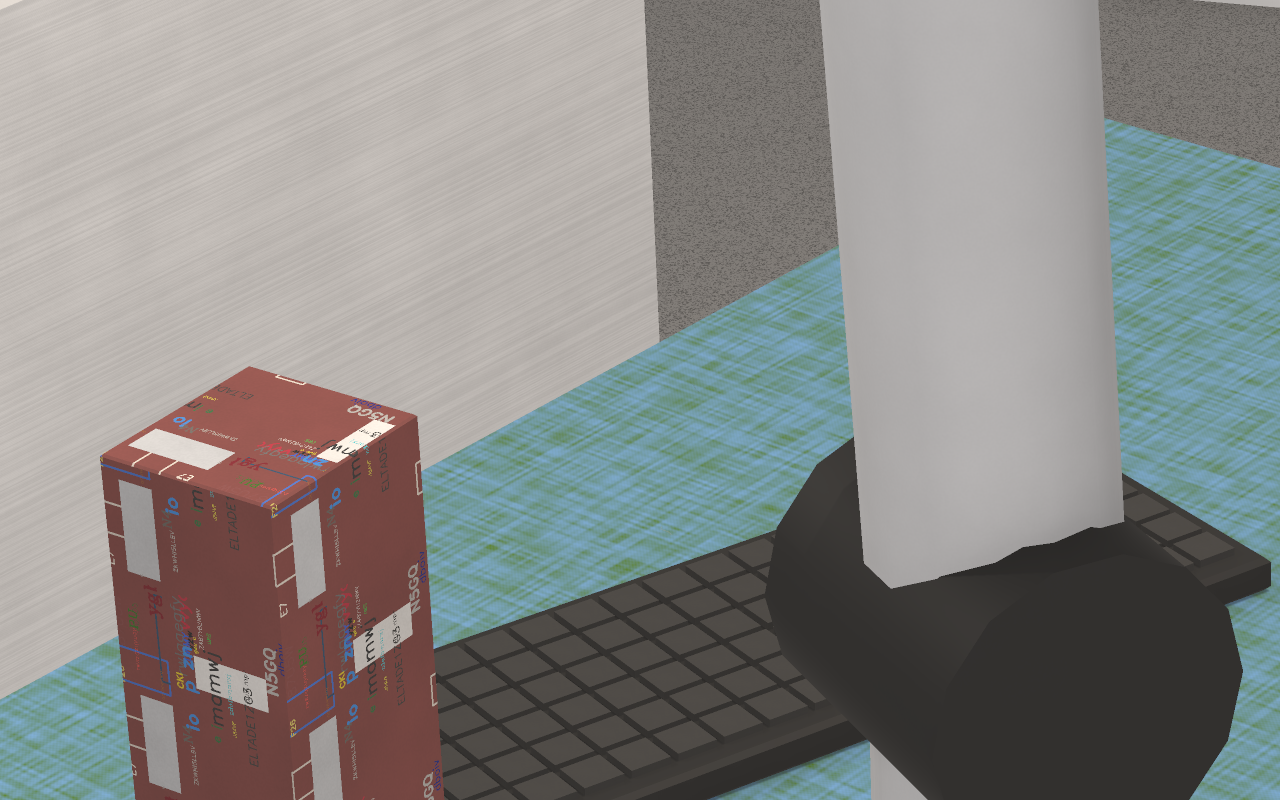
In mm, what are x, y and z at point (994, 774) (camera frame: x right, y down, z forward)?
(104, 110, 1436)

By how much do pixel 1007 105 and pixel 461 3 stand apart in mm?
931

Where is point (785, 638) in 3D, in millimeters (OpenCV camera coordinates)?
(45, 74, 1516)

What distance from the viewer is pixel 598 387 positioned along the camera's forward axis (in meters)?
1.966

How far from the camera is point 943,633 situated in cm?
142.6

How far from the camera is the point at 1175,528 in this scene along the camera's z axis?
5.915 feet

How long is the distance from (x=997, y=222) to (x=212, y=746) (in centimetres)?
32.2

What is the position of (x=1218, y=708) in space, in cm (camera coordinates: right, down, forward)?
(17.3, 9.2, 146.2)

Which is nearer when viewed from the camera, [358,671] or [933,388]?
[933,388]

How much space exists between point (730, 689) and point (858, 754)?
5.1 centimetres

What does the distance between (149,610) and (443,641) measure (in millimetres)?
273

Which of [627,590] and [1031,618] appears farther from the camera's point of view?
[627,590]

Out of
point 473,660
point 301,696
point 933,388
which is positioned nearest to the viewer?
point 933,388

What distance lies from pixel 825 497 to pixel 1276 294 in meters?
0.565

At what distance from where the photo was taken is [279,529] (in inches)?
58.26

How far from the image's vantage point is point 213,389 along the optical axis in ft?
5.074

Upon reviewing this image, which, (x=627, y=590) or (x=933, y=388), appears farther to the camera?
(x=627, y=590)

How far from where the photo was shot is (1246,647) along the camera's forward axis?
1.756m

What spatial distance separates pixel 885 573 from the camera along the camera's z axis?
1.454m

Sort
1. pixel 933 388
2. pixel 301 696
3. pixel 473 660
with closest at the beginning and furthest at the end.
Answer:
1. pixel 933 388
2. pixel 301 696
3. pixel 473 660

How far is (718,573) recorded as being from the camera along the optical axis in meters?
1.787

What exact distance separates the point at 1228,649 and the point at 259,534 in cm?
29.4

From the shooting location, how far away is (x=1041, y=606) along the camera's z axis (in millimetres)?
1418
